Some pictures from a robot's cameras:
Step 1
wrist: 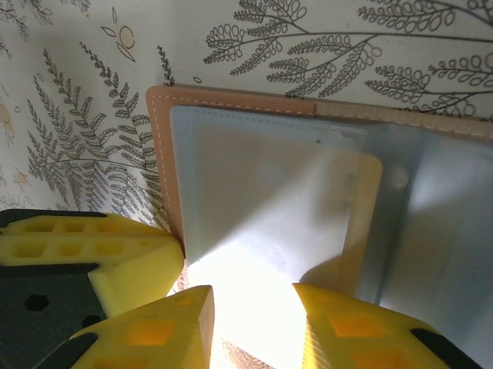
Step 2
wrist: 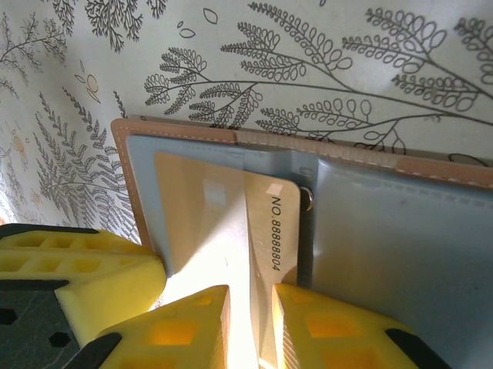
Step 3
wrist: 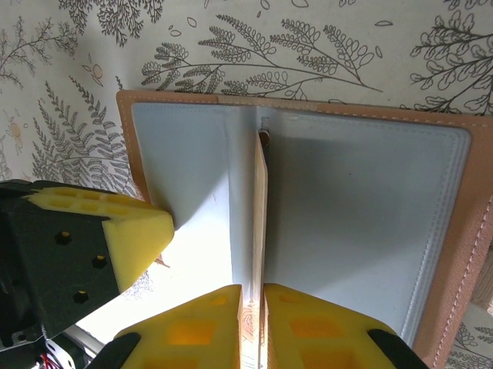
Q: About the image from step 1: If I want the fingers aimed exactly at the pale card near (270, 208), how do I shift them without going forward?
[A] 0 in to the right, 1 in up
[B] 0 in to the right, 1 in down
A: [A]
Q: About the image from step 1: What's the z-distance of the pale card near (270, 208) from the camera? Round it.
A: 4 in
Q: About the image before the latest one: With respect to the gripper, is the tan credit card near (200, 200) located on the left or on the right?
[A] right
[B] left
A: [B]
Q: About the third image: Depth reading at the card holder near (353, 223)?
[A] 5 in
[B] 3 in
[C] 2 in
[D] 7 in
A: [A]
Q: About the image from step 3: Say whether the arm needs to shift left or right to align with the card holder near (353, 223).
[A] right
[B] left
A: [A]
